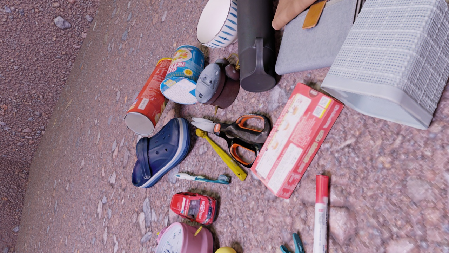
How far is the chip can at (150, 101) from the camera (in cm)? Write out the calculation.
Edge pixels: (171, 58), (134, 132)
Actual size parallel to the image plane ≈ 19.5 cm
Apparent size = √((171 − 134)² + (132 − 58)²) = 83 px
Focal length ≈ 320 px
Distance = focal length × actual size ÷ apparent size = 320 × 19.5 ÷ 83 = 75.2 cm
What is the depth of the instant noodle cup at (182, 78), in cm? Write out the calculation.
Edge pixels: (188, 44), (177, 103)
Actual size parallel to the image plane ≈ 13.5 cm
Apparent size = √((188 − 177)² + (103 − 44)²) = 60 px
Distance = focal length × actual size ÷ apparent size = 320 × 13.5 ÷ 60 = 72.0 cm
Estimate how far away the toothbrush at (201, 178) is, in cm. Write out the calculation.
Edge pixels: (175, 174), (230, 180)
Actual size parallel to the image plane ≈ 10.9 cm
Apparent size = √((230 − 175)² + (180 − 174)²) = 55 px
Distance = focal length × actual size ÷ apparent size = 320 × 10.9 ÷ 55 = 63.4 cm
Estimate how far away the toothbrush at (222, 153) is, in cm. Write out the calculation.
Edge pixels: (196, 128), (245, 178)
Actual size parallel to the image plane ≈ 13.1 cm
Apparent size = √((245 − 196)² + (178 − 128)²) = 70 px
Distance = focal length × actual size ÷ apparent size = 320 × 13.1 ÷ 70 = 59.9 cm
